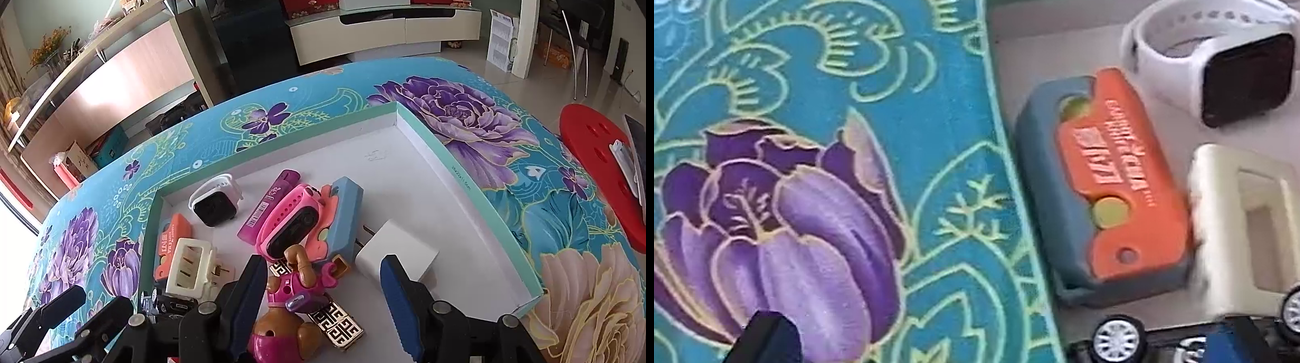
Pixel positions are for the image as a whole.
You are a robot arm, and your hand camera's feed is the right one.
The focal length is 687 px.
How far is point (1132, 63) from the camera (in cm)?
23.8
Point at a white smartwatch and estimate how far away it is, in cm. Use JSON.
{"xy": [1220, 49], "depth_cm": 20.4}
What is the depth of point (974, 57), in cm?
24.9
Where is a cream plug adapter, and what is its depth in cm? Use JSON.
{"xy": [1252, 245], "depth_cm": 16.7}
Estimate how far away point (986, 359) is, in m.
0.183
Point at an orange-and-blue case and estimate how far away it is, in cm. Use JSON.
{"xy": [1095, 205], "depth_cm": 18.8}
